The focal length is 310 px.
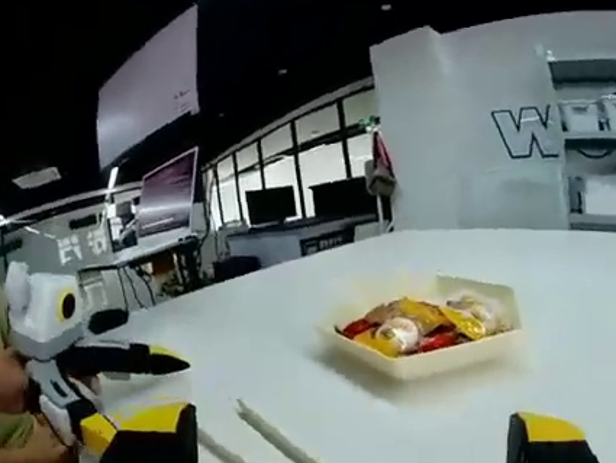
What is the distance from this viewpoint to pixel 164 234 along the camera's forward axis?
857mm

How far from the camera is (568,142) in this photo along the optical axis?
61.04 inches

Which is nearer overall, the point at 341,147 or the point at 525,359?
the point at 525,359

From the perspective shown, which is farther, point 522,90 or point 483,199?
point 522,90

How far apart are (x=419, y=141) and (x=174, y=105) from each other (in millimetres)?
2401

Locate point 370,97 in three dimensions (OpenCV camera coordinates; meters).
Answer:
(0.746, -1.750, 3.645)

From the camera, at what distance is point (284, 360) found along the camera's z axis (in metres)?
0.30

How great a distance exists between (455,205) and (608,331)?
255.2 cm

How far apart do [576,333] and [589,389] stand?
10.1 centimetres

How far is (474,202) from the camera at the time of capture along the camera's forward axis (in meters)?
1.16

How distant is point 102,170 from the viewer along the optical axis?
3.117 feet

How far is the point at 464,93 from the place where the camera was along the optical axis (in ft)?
7.74

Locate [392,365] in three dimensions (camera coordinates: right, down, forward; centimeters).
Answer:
(6.1, 9.7, 20.3)

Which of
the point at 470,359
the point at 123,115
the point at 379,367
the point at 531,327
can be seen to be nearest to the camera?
the point at 470,359

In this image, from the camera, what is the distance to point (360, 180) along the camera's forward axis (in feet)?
11.63

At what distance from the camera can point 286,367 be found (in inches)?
11.05

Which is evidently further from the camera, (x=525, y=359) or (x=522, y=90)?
(x=522, y=90)

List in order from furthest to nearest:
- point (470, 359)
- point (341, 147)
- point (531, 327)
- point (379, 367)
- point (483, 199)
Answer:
point (341, 147) > point (483, 199) > point (531, 327) > point (379, 367) > point (470, 359)

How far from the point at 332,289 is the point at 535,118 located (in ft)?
8.44

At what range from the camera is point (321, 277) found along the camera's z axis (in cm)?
64.1

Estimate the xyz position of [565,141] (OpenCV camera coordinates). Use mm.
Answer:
(1692, -702, 1465)

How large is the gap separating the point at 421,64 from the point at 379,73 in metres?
0.47

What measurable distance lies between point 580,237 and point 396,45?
8.999 feet
